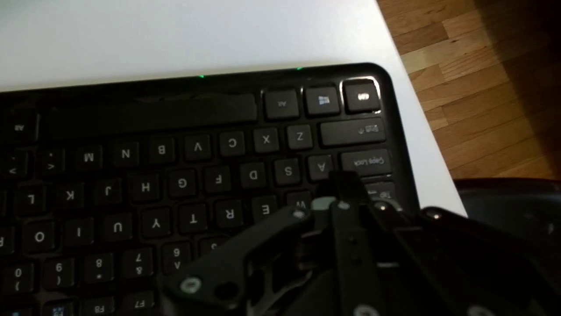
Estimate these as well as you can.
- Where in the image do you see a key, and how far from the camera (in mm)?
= column 321, row 166, 177mm
